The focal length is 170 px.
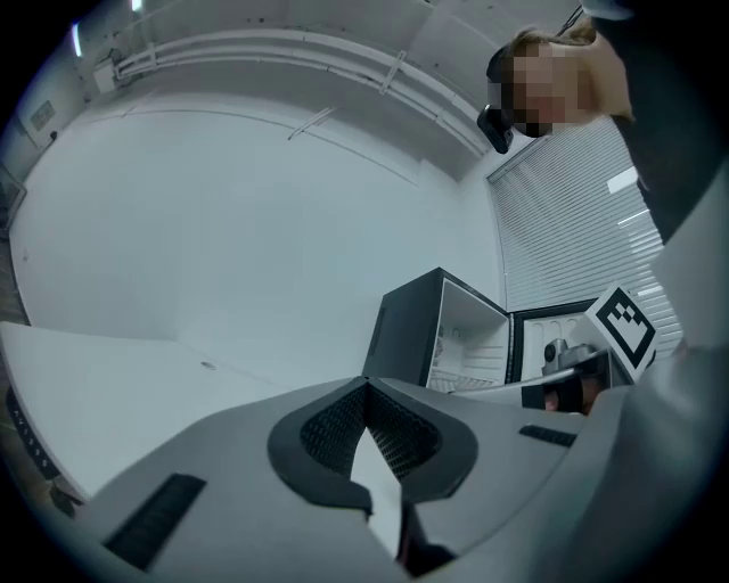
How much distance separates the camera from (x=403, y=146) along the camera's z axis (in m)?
1.224

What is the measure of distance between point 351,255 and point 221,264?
551 mm

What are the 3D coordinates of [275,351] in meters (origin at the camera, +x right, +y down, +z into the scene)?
(-0.322, 0.215, 0.571)

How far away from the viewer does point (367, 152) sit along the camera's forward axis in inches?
40.50

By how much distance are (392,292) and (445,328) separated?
277 mm

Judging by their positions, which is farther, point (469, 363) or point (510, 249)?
point (510, 249)

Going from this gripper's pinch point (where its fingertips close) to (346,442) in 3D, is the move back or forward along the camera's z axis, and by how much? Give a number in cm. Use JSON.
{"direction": "back", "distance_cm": 3.3}

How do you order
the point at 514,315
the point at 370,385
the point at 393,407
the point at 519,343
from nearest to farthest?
the point at 393,407
the point at 370,385
the point at 519,343
the point at 514,315

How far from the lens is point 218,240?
581 mm

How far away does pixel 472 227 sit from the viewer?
101.4 centimetres

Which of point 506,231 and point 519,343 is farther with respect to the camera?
point 506,231

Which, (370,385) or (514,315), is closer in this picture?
(370,385)

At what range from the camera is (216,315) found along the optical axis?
52.4 cm

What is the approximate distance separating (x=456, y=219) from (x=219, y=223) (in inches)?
56.43

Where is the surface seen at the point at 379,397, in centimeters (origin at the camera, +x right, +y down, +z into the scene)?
(0.9, 5.9, 8.8)

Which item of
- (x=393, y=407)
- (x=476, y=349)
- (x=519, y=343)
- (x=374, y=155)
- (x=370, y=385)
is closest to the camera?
(x=393, y=407)

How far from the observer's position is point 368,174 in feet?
3.134

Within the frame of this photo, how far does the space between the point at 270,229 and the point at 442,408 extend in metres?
0.818

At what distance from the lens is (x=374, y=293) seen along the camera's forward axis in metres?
0.756

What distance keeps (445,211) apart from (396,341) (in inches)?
42.12

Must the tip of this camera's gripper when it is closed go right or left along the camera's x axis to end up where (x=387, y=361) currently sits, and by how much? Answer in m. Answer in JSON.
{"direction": "right", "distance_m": 0.066}

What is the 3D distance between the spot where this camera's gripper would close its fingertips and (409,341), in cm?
36.2

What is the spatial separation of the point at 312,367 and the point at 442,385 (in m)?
0.514

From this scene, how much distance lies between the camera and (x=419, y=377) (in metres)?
0.352

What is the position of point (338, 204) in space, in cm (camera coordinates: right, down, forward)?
(-12.5, -45.2, 82.1)

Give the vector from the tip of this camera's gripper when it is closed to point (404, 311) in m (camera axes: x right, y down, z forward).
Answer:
(0.123, 0.007, 0.420)

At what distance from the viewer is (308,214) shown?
749mm
